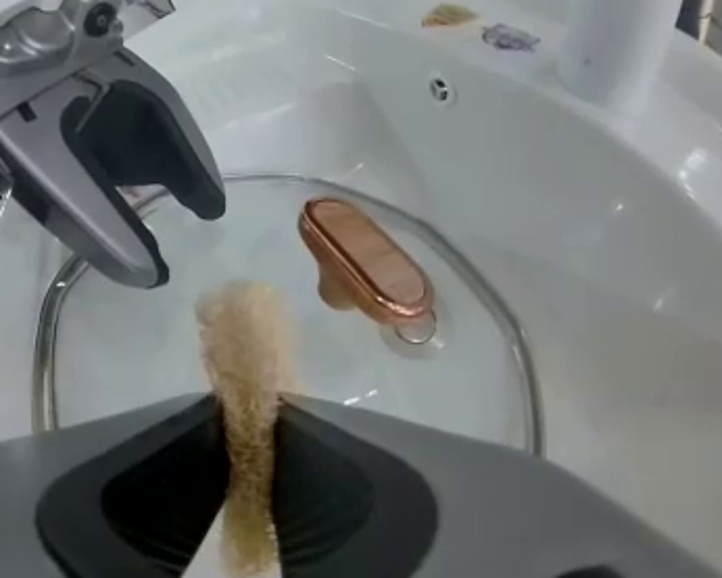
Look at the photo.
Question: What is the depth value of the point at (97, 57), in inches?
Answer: 3.4 inches

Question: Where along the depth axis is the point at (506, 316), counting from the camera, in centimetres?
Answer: 27.5 centimetres

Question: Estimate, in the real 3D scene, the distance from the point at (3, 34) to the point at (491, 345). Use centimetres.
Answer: 36.0 centimetres

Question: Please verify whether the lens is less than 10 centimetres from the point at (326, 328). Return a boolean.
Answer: false

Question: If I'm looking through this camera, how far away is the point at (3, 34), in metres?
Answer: 0.040 metres

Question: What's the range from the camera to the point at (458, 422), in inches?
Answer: 10.1 inches

